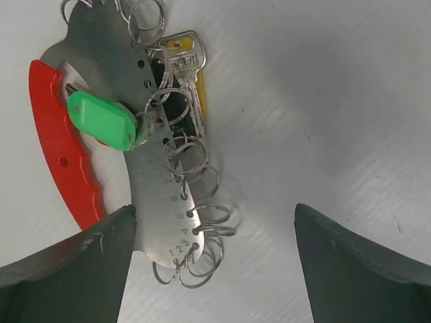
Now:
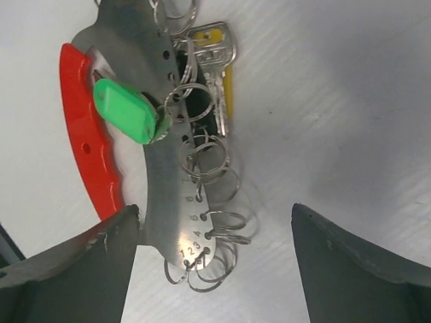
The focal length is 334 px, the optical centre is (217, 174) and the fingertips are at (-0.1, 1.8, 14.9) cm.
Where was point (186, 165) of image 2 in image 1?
[169, 166]
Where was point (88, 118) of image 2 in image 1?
[63, 131]
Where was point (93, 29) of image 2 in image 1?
[63, 44]
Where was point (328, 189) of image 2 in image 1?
[300, 174]
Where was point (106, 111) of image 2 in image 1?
[82, 123]
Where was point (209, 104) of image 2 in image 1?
[186, 107]
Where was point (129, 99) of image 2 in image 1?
[106, 109]
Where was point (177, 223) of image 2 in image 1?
[164, 224]
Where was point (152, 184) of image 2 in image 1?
[136, 189]
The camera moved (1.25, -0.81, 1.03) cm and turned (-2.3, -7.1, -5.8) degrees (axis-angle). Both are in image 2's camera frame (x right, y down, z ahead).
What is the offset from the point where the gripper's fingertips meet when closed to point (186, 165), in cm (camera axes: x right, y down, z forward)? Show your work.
In image 1: (169, 166)
Lens distortion: small
Corrected for the turn = (169, 166) rotated by (2.3, 7.1, 5.8) degrees = (212, 150)
Disparity in x = 212 - 186 = 26 px
Pixels from centre = 212 - 217 = -5 px
Depth = (focal length · move right - pixels from centre · move ahead) / disparity = (334 · 1.25 - (-5) · 1.03) / 26 = (417.5 - (-5.15)) / 26 = 422.65 / 26 = 16.3 cm
Right of the camera = (x - centre x) · depth / focal length = (186 - 217) · 16.3 / 334 = -1.5 cm
Down from the camera = (y - centre y) · depth / focal length = (165 - 174) · 16.3 / 334 = -0.4 cm
Offset = (right, down, depth) - fingertips = (-1.5, -0.4, 16.3) - (-0.1, 1.8, 14.9) = (-1.4, -2.2, 1.4) cm
Is that point where the fingertips would close? no
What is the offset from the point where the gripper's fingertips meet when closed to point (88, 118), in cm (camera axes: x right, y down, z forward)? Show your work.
In image 1: (63, 131)
Lens distortion: small
Corrected for the turn = (63, 131) rotated by (2.3, 7.1, 5.8) degrees = (115, 107)
Disparity in x = 115 - 88 = 27 px
Pixels from centre = 115 - 217 = -102 px
Depth = (focal length · move right - pixels from centre · move ahead) / disparity = (334 · 1.25 - (-102) · 1.03) / 27 = (417.5 - (-105.06)) / 27 = 522.56 / 27 = 19.4 cm
Right of the camera = (x - centre x) · depth / focal length = (88 - 217) · 19.4 / 334 = -7.5 cm
Down from the camera = (y - centre y) · depth / focal length = (118 - 174) · 19.4 / 334 = -3.3 cm
Offset = (right, down, depth) - fingertips = (-7.5, -3.3, 19.4) - (-0.1, 1.8, 14.9) = (-7.4, -5.1, 4.5) cm
Is that point where the fingertips would close? no
